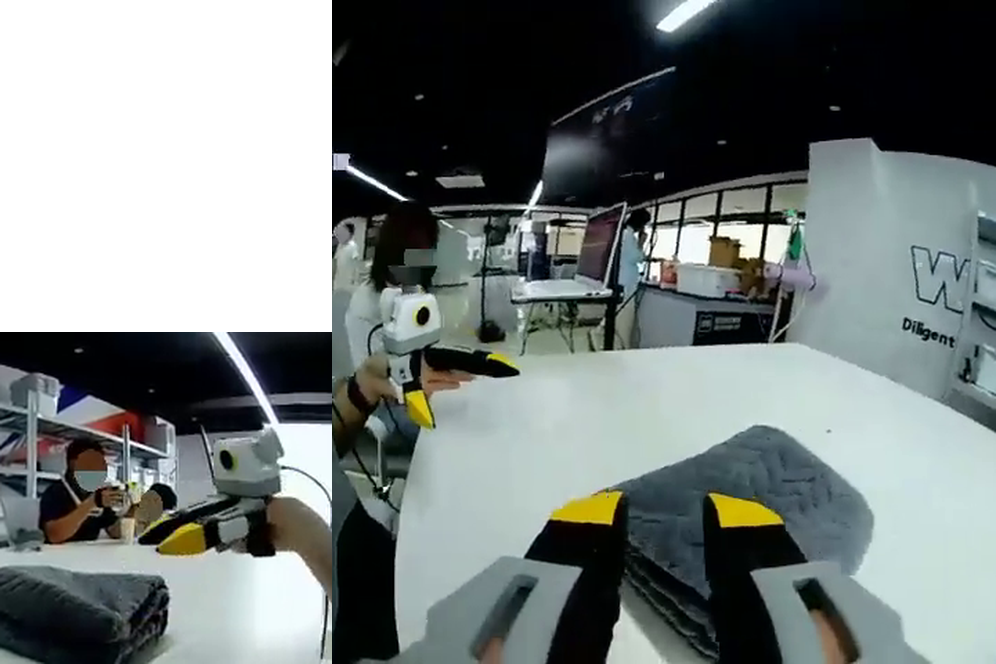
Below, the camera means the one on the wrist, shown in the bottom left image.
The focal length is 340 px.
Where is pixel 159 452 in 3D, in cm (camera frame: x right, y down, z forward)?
(-8.3, -65.2, 489.7)

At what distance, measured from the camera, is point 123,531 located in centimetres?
170.8

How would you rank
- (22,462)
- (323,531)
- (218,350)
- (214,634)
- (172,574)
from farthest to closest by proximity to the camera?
(218,350) → (22,462) → (172,574) → (214,634) → (323,531)

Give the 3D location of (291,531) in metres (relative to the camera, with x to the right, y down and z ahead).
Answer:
(0.147, 0.031, 0.362)

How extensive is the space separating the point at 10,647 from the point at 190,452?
21.783 ft

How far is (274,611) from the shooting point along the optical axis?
0.550 meters

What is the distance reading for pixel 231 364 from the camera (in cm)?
435.8

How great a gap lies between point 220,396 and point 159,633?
551.9cm

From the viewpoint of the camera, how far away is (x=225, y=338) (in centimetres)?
302.0

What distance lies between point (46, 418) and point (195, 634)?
2.927m

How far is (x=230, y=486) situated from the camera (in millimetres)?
391

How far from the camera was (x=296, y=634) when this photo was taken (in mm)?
429

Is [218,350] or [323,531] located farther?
[218,350]

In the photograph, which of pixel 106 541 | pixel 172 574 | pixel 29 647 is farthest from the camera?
pixel 106 541

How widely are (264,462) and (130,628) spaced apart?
9.23 inches

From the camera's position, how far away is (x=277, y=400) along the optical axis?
5632 mm

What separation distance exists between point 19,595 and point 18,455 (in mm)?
3331

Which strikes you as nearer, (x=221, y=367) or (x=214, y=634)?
(x=214, y=634)

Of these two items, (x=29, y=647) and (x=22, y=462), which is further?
(x=22, y=462)

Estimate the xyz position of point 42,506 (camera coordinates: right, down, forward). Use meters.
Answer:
(-0.639, 0.039, 1.644)

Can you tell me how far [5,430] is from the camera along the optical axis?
3175mm

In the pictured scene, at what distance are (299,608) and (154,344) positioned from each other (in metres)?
3.671

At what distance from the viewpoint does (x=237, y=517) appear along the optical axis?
1.162ft
